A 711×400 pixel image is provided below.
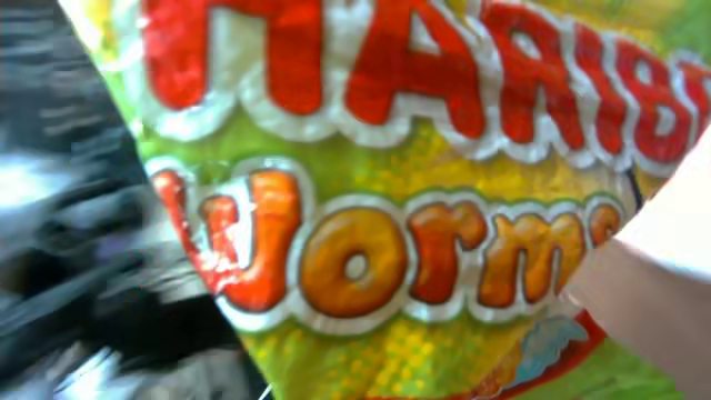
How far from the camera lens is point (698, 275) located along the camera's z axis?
174 millimetres

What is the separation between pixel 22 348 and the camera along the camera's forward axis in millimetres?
221

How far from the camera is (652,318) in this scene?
185mm

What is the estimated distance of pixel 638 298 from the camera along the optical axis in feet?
0.618

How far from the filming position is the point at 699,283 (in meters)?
0.174
